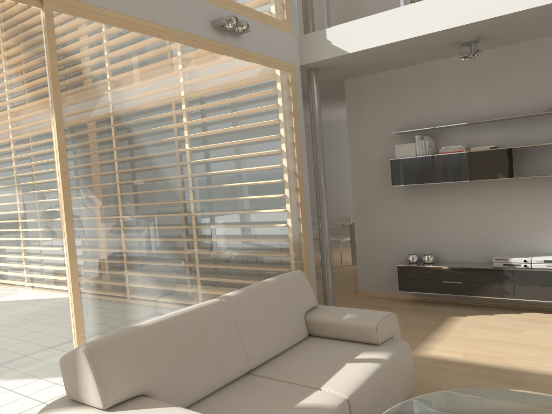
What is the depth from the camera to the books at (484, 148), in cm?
492.0
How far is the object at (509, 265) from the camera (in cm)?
486.4
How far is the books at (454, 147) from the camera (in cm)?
509.4
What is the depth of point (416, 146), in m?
5.315
